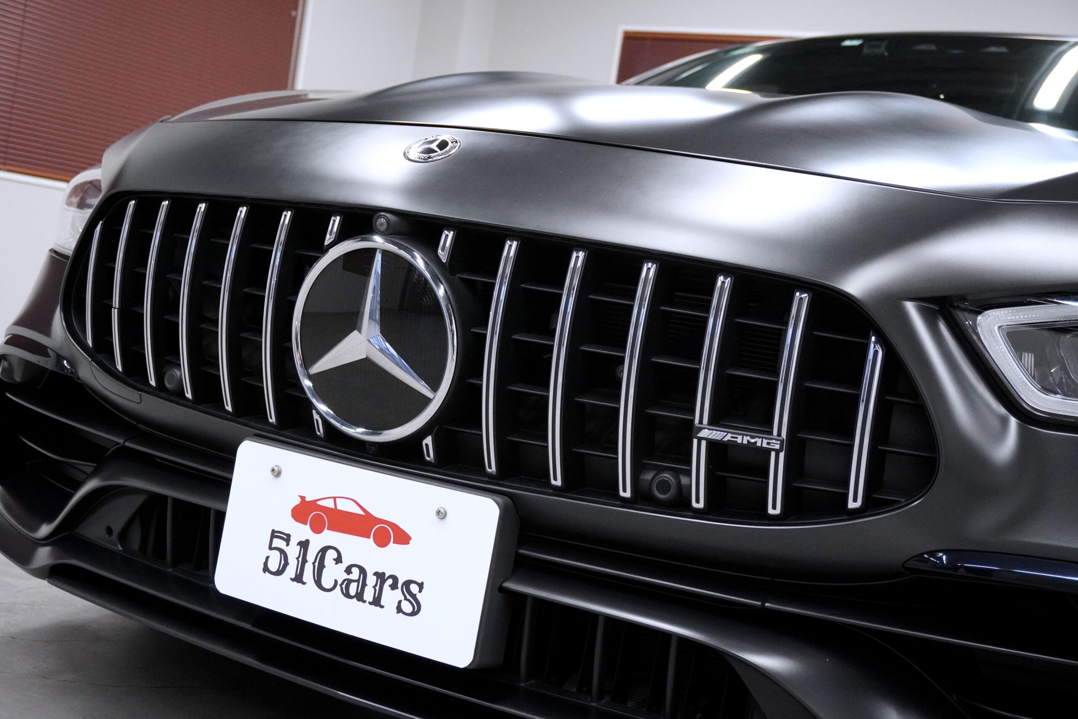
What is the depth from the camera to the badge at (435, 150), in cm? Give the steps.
Edges: (404, 156), (460, 141)
Physical size parallel to the image plane ≈ 6.0 cm
Size in pixels = √((460 - 404)² + (156 - 141)²) = 58 px
Focal length ≈ 1350 px
Distance = focal length × physical size / size in pixels = 1350 × 6.0 / 58 = 139.7 cm
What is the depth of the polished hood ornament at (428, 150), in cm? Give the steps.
Edges: (404, 156), (460, 141)
Physical size parallel to the image plane ≈ 6.0 cm
Size in pixels = √((460 - 404)² + (156 - 141)²) = 58 px
Distance = focal length × physical size / size in pixels = 1350 × 6.0 / 58 = 139.7 cm
